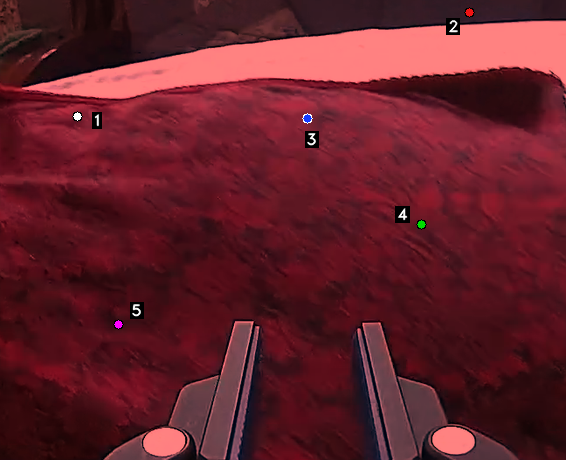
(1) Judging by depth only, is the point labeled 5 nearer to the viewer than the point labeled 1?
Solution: Yep
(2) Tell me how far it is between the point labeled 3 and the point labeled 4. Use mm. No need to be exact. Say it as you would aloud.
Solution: Eighty-five millimetres
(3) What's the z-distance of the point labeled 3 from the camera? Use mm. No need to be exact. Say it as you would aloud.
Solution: Two hundred fifty-three millimetres
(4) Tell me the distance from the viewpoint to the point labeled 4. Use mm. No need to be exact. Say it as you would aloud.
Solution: One hundred ninety-eight millimetres
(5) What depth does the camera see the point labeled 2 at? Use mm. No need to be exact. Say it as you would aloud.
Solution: Nine hundred seventy-seven millimetres
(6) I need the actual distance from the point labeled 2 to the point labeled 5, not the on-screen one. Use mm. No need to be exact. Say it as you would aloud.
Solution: One thousand twelve millimetres
